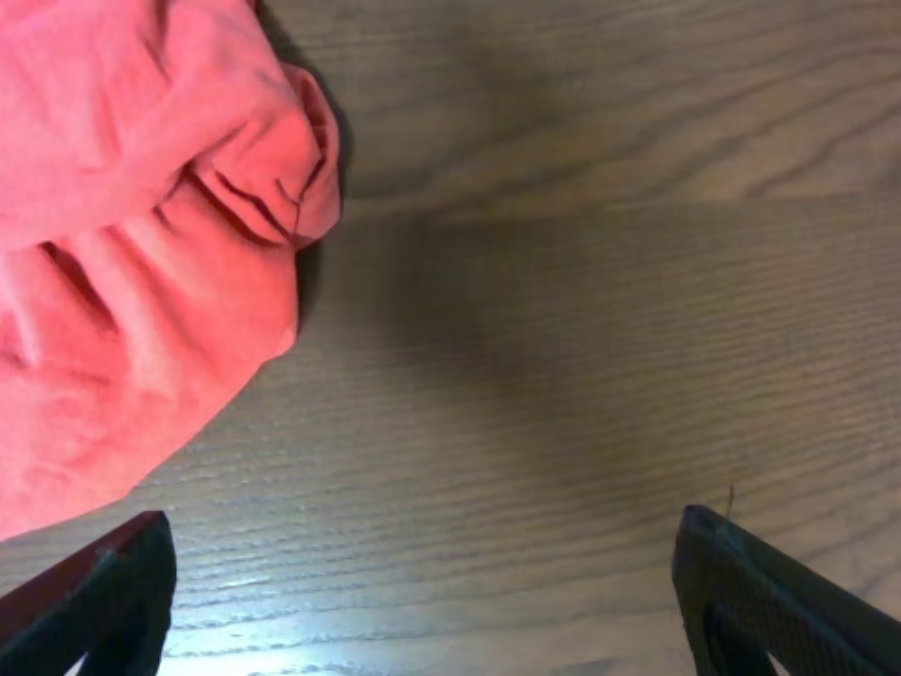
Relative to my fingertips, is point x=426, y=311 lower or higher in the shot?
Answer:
Higher.
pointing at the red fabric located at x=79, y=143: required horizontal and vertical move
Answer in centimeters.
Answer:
Left: 13.5 cm and up: 4.1 cm.
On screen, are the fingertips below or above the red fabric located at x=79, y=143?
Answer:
Below.
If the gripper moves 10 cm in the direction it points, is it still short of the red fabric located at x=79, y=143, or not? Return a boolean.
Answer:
True
